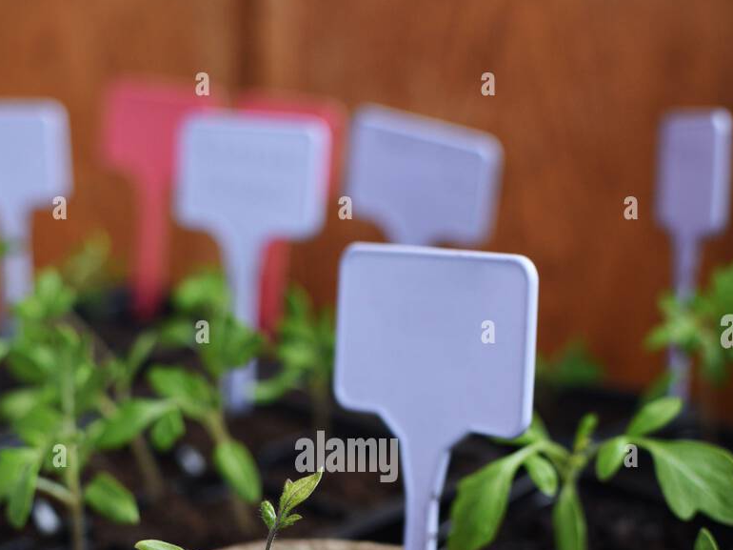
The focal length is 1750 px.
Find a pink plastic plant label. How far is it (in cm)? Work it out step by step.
Pixel: (148, 169)
Edge pixels: (146, 317), (148, 82)
Apparent size = sqrt((148 - 146)^2 + (317 - 82)^2) = 235 px
Actual size: about 10.8 cm
Depth = focal length * actual size / apparent size = 1750 * 10.8 / 235 = 80.4 cm
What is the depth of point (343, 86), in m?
0.877
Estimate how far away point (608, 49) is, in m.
0.731
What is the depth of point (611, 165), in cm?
75.3
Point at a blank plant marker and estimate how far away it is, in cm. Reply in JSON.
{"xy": [433, 379], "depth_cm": 46.0}
